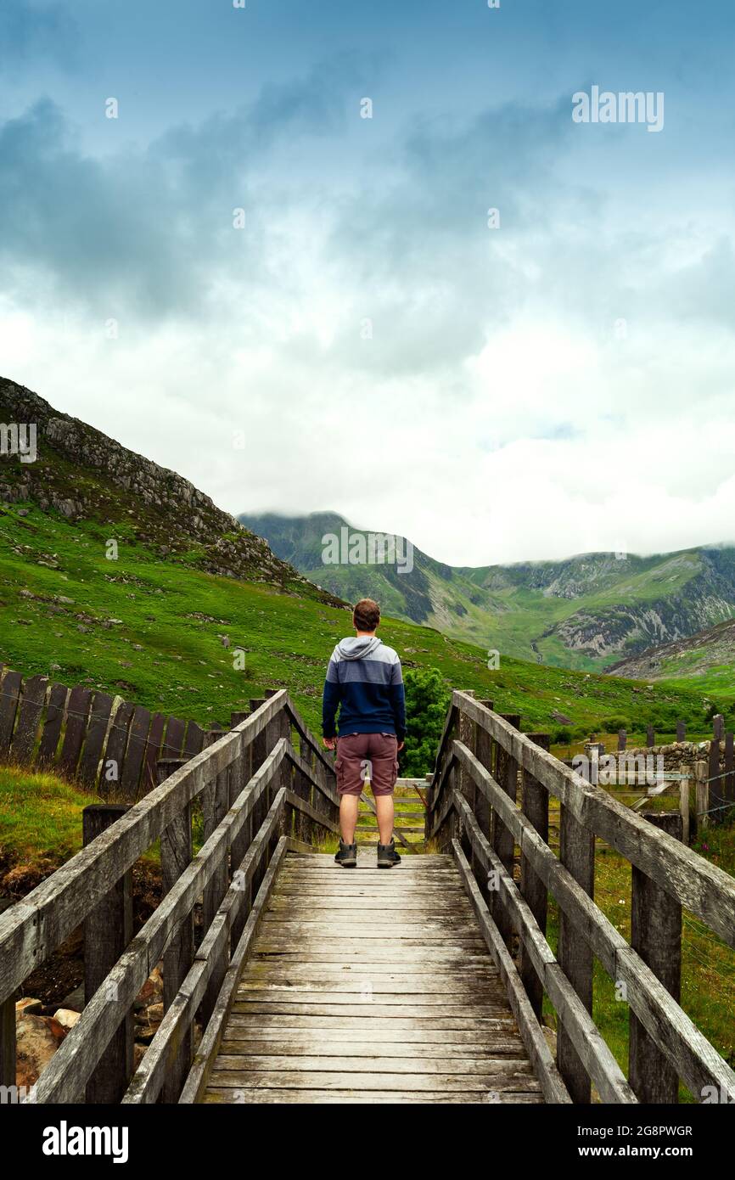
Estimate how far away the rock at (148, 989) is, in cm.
576.6
